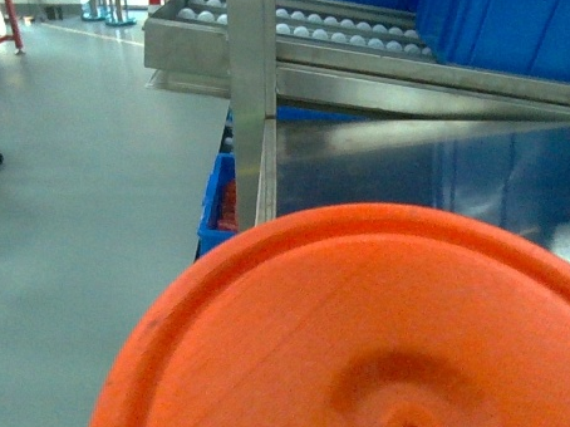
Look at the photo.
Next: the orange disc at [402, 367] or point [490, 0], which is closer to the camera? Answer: I'd say the orange disc at [402, 367].
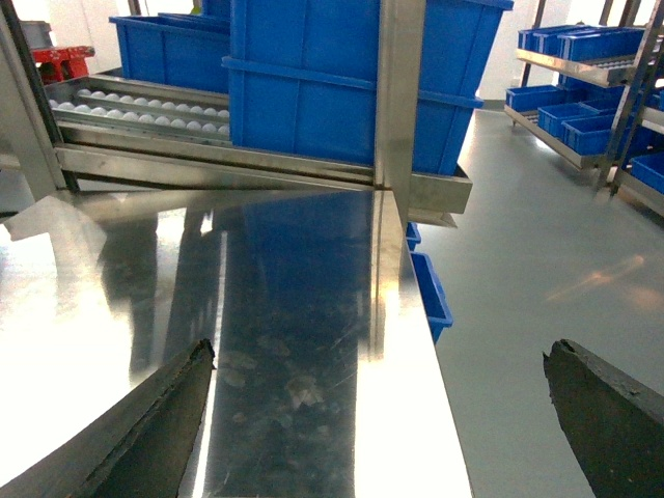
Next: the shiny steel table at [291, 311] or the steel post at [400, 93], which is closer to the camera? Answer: I'd say the shiny steel table.
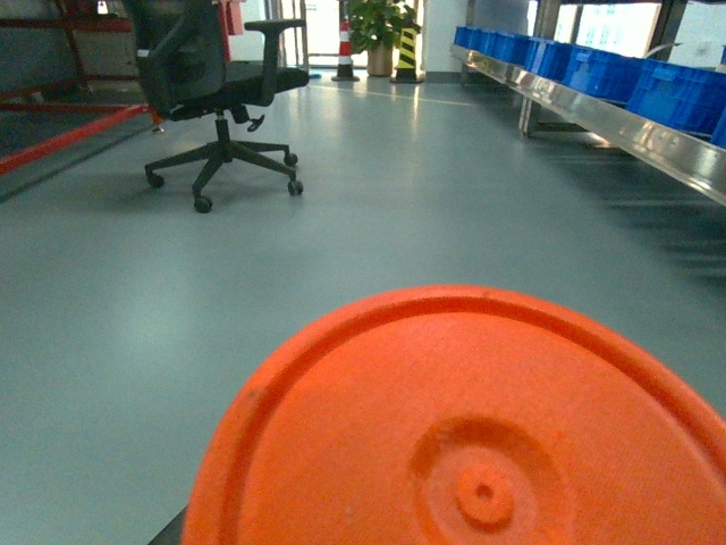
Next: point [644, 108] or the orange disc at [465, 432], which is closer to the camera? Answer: I'd say the orange disc at [465, 432].
